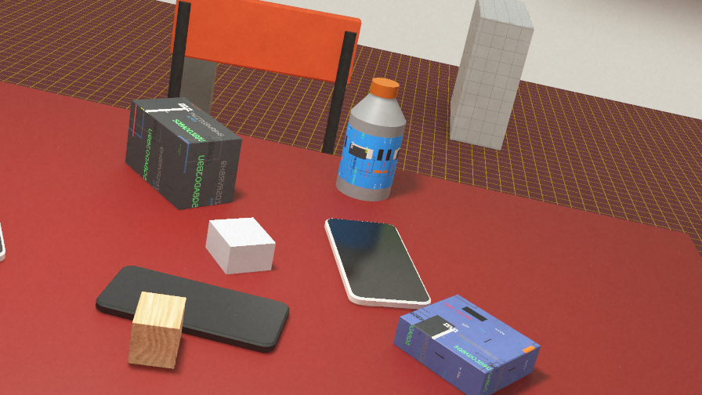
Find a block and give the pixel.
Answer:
[240, 245]

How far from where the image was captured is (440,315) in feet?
2.506

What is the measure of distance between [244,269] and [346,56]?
1367 mm

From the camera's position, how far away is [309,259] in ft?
2.847

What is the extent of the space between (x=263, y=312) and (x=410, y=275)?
6.63 inches

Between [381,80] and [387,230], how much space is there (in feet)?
0.564

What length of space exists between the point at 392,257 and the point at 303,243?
8.8 cm

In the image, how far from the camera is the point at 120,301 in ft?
2.381

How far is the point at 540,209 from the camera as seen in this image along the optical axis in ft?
3.592

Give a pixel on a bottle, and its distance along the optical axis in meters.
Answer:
(372, 143), 0.991 meters

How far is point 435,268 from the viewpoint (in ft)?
2.958

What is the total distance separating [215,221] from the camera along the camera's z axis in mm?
840

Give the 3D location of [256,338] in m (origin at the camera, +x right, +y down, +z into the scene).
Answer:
(-0.073, 0.110, 0.715)

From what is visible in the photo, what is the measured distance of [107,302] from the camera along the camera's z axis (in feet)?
2.364

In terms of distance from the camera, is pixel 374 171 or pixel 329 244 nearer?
pixel 329 244

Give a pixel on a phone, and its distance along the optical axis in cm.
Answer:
(202, 308), 74.0 cm

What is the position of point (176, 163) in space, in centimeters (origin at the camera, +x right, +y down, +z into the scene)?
(-17.0, -3.3, 90.0)

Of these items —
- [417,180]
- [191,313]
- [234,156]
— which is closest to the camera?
[191,313]

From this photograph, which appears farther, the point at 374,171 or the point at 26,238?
the point at 374,171

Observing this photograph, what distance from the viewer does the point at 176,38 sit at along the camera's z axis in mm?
2095
